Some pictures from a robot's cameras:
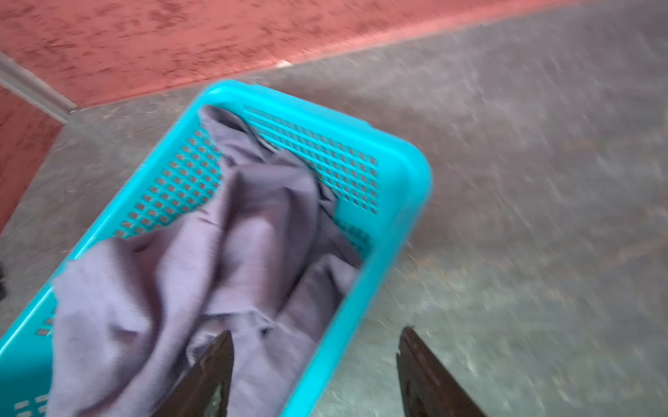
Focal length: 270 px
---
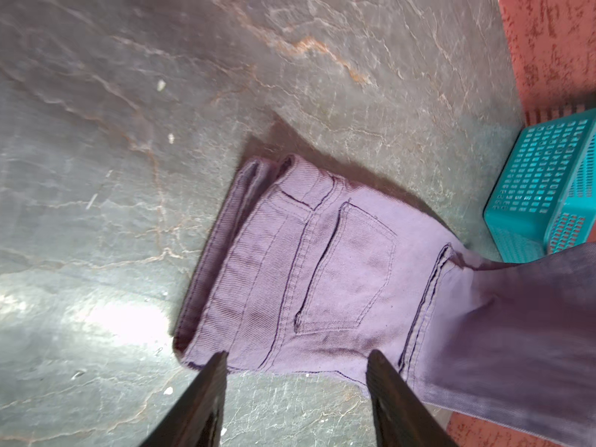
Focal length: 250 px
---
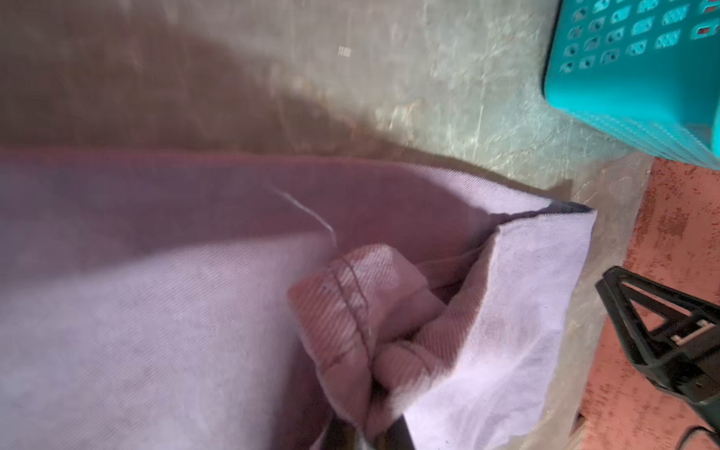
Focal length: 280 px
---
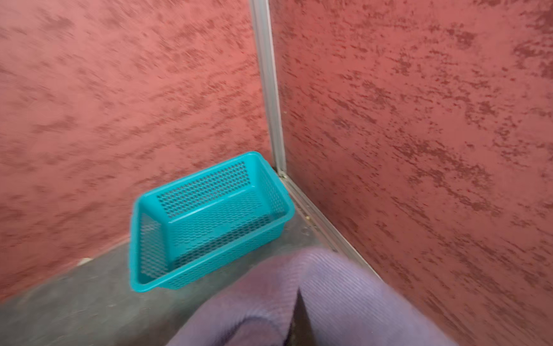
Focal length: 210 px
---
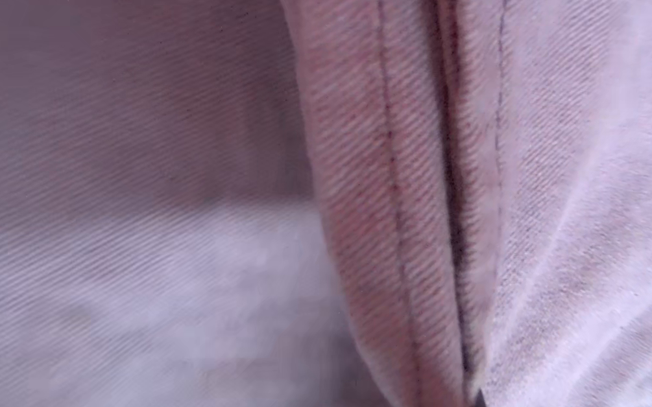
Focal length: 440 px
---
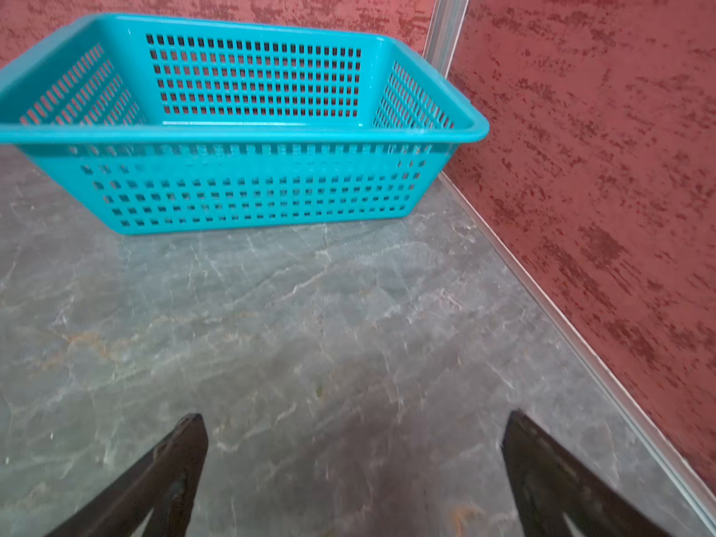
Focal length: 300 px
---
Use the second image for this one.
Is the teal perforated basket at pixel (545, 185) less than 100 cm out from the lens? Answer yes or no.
yes
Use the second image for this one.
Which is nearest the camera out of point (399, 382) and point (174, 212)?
point (399, 382)
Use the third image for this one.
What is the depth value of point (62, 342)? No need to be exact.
~9 cm
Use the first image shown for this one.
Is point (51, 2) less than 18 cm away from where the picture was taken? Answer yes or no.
no
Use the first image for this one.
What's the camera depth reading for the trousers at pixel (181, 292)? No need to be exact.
~20 cm
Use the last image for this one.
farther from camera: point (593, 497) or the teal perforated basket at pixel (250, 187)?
the teal perforated basket at pixel (250, 187)
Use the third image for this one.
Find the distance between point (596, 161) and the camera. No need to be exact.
~29 cm
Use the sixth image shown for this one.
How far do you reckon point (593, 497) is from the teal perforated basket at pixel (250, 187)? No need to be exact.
~24 cm
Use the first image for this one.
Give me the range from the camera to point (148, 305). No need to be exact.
~20 cm
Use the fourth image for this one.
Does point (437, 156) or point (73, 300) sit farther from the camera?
point (73, 300)
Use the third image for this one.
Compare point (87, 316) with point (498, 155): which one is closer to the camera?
point (87, 316)
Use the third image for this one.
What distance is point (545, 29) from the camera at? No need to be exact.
~20 cm
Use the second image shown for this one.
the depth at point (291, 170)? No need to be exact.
~18 cm
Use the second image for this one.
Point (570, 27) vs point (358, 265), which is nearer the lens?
point (358, 265)
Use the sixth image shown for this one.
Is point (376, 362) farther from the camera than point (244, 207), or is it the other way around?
point (244, 207)
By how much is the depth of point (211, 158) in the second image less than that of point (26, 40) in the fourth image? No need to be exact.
17 cm
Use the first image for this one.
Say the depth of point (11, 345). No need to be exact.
~23 cm
